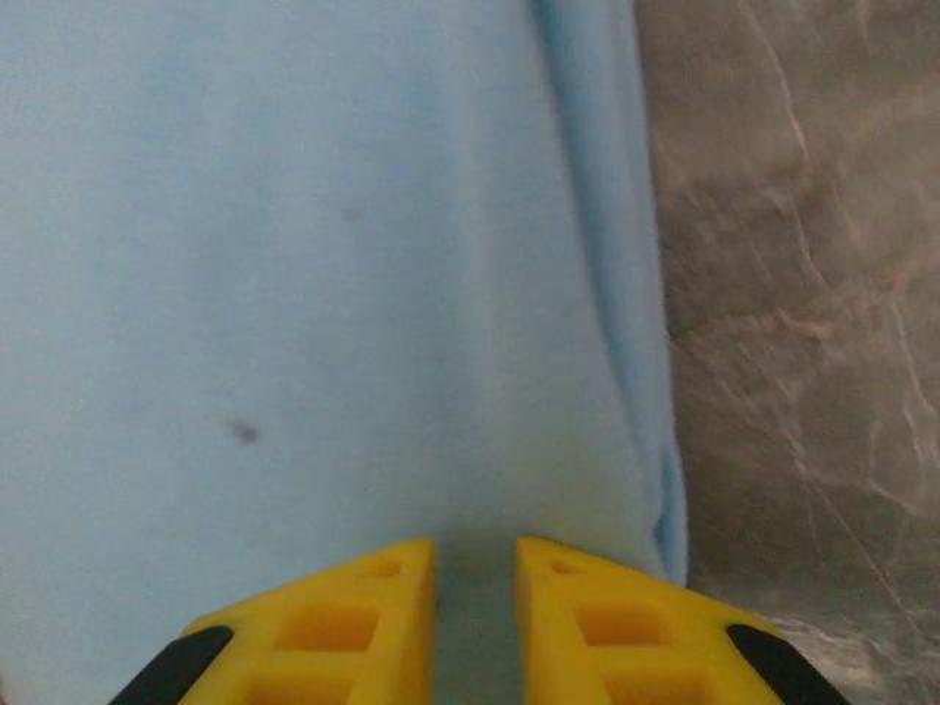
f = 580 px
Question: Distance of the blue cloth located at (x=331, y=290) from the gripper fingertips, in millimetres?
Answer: From the fingertips, the distance to the blue cloth located at (x=331, y=290) comes to 60 millimetres.

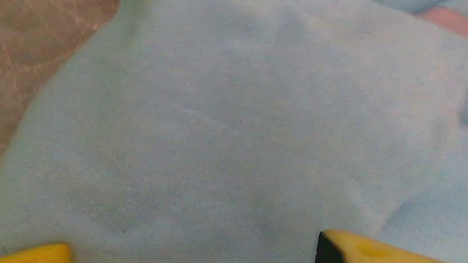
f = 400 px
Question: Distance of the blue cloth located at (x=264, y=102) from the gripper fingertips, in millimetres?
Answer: From the fingertips, the distance to the blue cloth located at (x=264, y=102) comes to 41 millimetres.

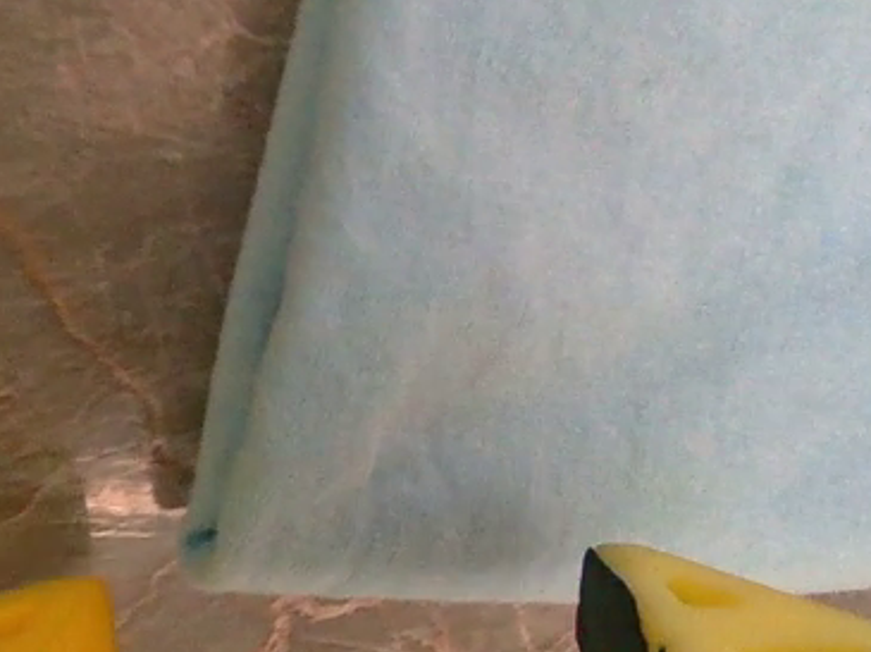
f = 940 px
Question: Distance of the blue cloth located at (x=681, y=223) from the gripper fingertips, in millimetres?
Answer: From the fingertips, the distance to the blue cloth located at (x=681, y=223) comes to 62 millimetres.

